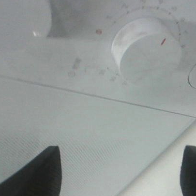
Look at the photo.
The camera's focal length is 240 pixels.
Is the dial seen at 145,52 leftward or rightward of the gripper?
right
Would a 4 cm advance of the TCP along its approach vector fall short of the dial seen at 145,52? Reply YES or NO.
NO.
